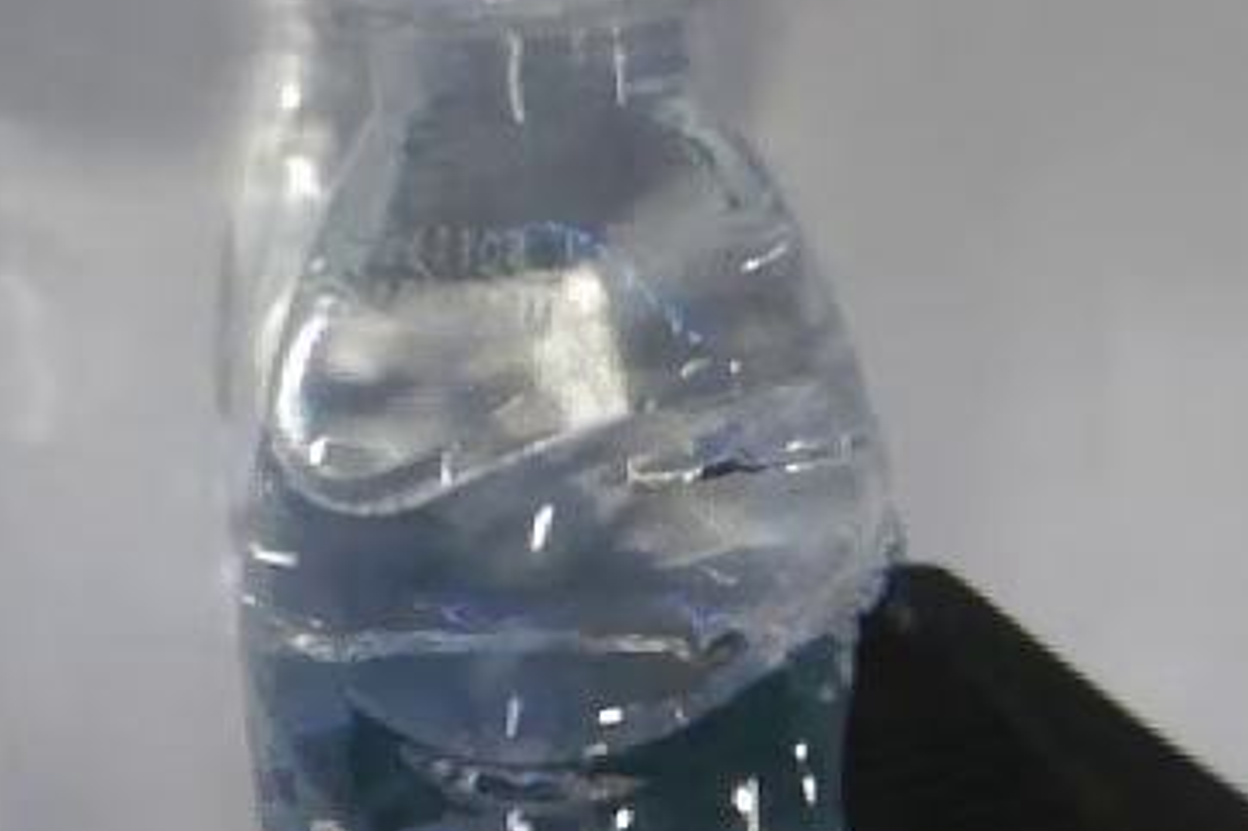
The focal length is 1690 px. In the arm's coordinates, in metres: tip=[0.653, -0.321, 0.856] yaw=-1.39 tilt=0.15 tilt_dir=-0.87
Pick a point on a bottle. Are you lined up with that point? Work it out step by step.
Bottle: pixel (553, 439)
Spot straight below the gripper: (377, 519)
Gap right in the image ≈ 0.014 m
Gap up in the image ≈ 0.007 m
Image right, in the arm's axes = (cos(yaw), sin(yaw)) = (cos(-1.39), sin(-1.39)) = (0.180, -0.984)
Image up, in the arm's axes = (-sin(yaw), cos(yaw)) = (0.984, 0.180)
Move = gap right × image right + gap up × image up = 0.014 × (0.180, -0.984) + 0.007 × (0.984, 0.180) = (0.009, -0.013) m
New position = tip + move = (0.653, -0.321) + (0.009, -0.013) = (0.662, -0.334) m
Length of the move = √(0.009² + (-0.013)²) = 0.016 m
Lined up (within 0.02 m)? 0.016 < 0.02, so yes
